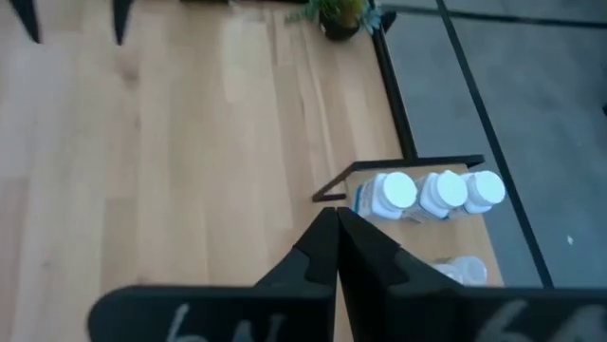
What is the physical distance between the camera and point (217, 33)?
59.6 cm

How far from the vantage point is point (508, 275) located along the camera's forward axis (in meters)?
1.560

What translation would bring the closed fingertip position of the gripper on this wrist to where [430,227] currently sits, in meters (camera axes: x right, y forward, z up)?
(0.158, 0.299, -0.058)

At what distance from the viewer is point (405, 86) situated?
1847 millimetres

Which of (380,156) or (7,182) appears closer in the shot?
(7,182)

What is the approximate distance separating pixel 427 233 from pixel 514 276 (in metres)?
1.554

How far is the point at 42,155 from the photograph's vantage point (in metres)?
0.452

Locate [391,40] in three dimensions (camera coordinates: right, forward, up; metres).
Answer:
(0.554, 1.944, 0.824)

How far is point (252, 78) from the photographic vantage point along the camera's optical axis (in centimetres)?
58.4

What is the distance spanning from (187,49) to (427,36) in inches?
75.53

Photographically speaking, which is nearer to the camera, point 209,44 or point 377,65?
point 209,44

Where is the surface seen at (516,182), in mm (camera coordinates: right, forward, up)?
(1241, 1780, -74)

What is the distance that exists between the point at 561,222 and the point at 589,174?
1.596 feet

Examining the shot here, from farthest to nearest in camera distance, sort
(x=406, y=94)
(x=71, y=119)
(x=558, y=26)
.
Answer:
(x=558, y=26) → (x=406, y=94) → (x=71, y=119)

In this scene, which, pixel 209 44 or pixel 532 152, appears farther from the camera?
pixel 532 152

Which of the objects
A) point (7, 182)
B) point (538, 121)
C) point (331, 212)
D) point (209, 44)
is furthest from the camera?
point (538, 121)

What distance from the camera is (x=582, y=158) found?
200.4 cm

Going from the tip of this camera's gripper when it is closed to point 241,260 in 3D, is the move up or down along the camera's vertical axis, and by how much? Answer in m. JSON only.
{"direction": "down", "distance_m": 0.121}

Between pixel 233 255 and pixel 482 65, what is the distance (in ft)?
7.275

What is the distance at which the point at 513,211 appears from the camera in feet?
5.598

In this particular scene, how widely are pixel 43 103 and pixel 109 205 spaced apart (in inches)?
7.80

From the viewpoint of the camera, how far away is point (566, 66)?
2273 millimetres

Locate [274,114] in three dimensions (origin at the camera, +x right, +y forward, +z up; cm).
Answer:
(-5.4, 57.1, 10.3)

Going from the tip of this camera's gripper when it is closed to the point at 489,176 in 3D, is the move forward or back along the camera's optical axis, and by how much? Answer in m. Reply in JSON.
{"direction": "forward", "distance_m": 0.247}

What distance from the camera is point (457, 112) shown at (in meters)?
1.874

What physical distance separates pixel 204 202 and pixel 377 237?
1.462 ft

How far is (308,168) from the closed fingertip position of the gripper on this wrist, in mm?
444
